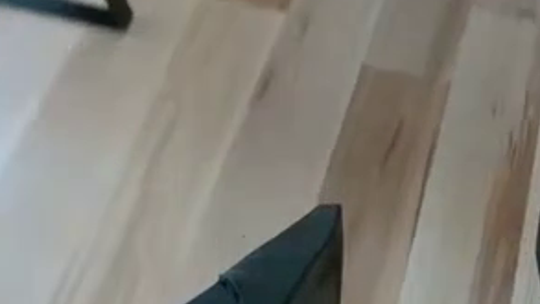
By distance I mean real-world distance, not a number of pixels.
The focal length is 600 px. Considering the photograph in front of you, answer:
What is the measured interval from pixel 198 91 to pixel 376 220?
0.335 feet

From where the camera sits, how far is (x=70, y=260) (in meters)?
0.260

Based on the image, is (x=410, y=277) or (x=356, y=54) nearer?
(x=410, y=277)

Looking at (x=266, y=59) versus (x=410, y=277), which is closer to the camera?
(x=410, y=277)

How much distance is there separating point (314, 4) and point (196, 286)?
0.477ft

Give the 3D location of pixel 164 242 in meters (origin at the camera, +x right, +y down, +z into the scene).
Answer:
(-0.041, 0.036, 0.258)

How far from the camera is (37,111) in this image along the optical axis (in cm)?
29.1

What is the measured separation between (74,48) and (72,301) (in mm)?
119

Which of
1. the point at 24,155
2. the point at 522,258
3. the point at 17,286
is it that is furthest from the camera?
the point at 24,155

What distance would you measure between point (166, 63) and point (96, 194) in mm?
68

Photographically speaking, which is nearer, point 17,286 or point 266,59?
point 17,286

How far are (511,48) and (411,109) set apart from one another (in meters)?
0.061

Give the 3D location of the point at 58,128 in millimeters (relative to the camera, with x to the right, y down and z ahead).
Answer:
(-91, -11, 287)

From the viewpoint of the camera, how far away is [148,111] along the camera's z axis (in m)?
0.284

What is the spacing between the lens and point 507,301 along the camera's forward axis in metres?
0.227

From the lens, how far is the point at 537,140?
25.3 centimetres

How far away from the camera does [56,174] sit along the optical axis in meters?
0.277

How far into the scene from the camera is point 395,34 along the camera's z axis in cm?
28.6

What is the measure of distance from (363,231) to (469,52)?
103 millimetres

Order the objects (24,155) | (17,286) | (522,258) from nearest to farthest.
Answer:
(522,258) < (17,286) < (24,155)

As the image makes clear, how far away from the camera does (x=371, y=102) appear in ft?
0.892

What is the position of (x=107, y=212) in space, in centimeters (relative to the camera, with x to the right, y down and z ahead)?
(-6.5, 2.5, 26.7)

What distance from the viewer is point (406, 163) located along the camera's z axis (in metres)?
0.257
